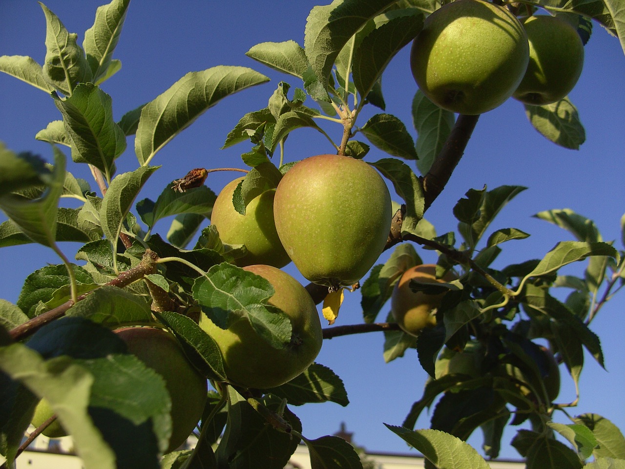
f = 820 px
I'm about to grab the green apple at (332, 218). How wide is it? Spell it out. Seven centimetres.
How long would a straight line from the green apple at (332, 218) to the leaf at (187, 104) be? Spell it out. Fourteen centimetres.
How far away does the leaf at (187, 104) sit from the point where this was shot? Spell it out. Fifty-one centimetres.
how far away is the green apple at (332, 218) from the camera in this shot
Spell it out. Forty-two centimetres.
